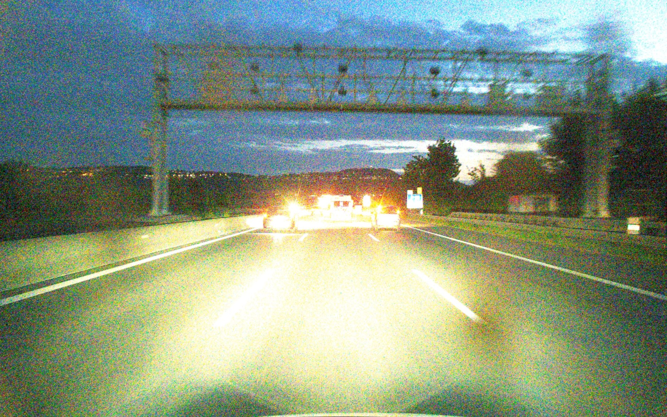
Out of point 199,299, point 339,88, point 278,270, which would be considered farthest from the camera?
point 339,88

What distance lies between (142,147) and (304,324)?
55.9ft

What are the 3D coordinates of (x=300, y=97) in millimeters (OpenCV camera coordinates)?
(-1624, -4335, 23712)

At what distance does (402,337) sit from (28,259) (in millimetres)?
7652

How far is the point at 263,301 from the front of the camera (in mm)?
8980

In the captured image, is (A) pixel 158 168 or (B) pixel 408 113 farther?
(B) pixel 408 113

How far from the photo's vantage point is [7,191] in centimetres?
5106

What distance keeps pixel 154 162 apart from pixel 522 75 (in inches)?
601

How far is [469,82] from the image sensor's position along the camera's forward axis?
23.0m

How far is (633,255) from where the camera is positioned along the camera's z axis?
1810 centimetres

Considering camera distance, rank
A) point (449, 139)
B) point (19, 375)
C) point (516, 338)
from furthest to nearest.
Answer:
point (449, 139) → point (516, 338) → point (19, 375)

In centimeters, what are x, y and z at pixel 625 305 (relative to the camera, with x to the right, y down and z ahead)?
(468, 156, 916)

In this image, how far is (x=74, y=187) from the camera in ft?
209

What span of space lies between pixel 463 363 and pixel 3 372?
4.33 m

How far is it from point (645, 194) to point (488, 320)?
70.4 ft

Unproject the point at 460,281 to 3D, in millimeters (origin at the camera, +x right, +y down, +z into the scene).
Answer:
(2584, 1540, 11892)

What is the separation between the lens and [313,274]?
12911 mm

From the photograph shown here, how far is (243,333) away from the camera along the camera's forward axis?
675 centimetres

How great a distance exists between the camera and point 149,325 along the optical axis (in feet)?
23.5

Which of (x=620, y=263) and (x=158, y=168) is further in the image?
(x=158, y=168)

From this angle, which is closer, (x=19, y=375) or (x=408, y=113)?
(x=19, y=375)

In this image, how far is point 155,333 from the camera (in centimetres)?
672

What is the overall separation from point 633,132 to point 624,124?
0.57 m
